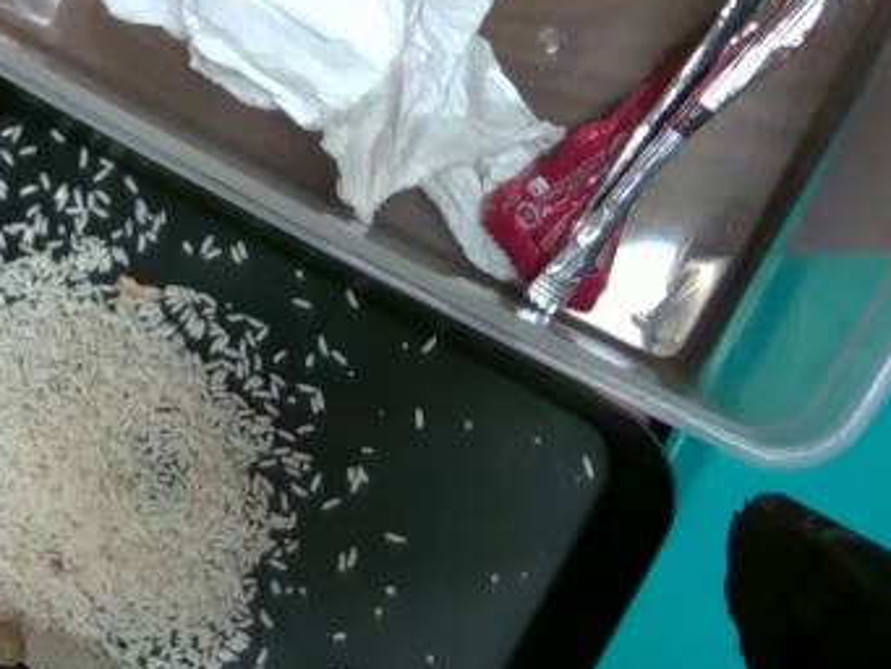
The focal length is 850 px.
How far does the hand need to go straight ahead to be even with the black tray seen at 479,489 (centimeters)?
14.3 cm
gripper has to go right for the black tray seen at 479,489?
yes
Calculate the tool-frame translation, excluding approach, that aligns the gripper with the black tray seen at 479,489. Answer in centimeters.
5.0 cm right, 12.8 cm down
